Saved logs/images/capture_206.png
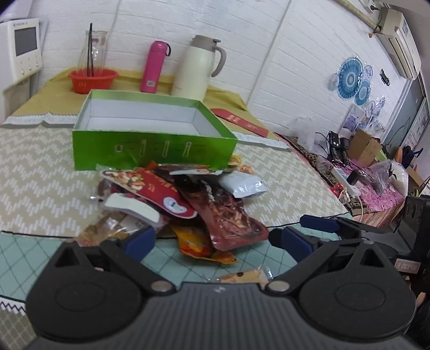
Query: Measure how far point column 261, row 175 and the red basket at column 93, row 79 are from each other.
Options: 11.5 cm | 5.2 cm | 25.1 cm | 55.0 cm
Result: 55.0 cm
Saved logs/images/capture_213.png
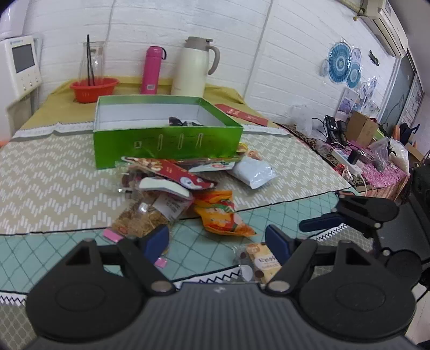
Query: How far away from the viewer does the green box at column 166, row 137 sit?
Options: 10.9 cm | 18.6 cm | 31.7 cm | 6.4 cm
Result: 31.7 cm
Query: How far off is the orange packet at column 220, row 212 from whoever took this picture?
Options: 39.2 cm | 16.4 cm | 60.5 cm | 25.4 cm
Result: 25.4 cm
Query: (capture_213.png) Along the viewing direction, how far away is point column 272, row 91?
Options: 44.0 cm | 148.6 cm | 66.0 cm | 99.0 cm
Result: 99.0 cm
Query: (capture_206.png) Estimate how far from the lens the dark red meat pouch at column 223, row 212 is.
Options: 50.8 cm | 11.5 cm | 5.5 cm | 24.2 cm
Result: 24.2 cm
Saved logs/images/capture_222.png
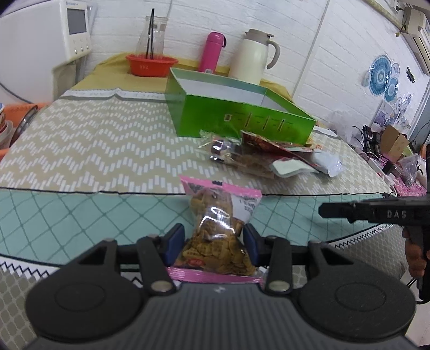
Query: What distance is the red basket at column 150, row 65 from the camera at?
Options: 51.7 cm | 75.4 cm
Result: 51.7 cm
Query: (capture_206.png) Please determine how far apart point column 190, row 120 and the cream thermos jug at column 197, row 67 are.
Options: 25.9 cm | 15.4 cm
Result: 25.9 cm
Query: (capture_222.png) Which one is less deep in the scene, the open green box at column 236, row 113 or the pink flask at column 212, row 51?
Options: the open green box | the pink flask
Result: the open green box
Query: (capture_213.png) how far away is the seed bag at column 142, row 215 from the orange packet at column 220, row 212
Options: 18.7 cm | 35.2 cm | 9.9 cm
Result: 9.9 cm
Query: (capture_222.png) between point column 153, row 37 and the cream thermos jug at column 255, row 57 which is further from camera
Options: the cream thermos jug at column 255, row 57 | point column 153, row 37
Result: the cream thermos jug at column 255, row 57
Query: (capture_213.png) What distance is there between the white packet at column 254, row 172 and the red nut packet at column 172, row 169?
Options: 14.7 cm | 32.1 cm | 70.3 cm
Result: 14.7 cm
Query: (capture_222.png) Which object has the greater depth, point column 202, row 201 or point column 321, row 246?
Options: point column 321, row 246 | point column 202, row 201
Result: point column 202, row 201
